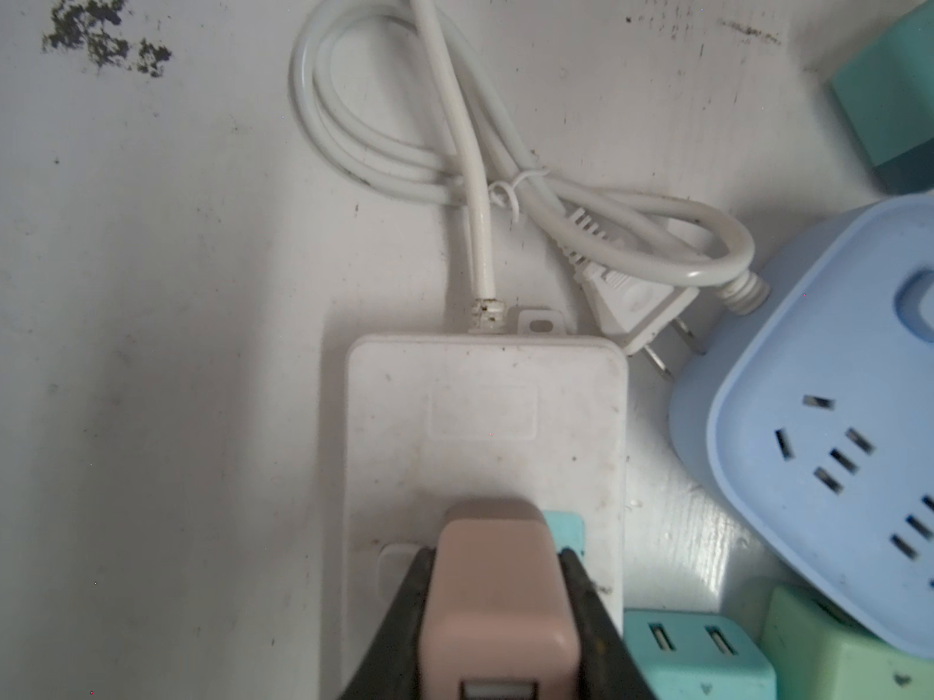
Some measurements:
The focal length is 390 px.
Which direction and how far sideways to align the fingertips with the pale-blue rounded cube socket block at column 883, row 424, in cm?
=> 10.4cm to the right
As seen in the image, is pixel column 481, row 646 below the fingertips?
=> yes
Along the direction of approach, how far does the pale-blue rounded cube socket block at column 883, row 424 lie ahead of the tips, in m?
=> 0.021m
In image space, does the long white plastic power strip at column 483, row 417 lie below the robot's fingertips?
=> no
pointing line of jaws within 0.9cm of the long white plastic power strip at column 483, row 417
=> no
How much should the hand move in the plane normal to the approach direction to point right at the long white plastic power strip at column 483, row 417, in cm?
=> 0.2cm to the left and 2.2cm up
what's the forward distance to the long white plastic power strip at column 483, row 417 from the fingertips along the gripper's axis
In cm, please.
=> 2.6cm
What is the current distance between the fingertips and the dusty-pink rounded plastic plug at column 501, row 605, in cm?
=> 3.1cm
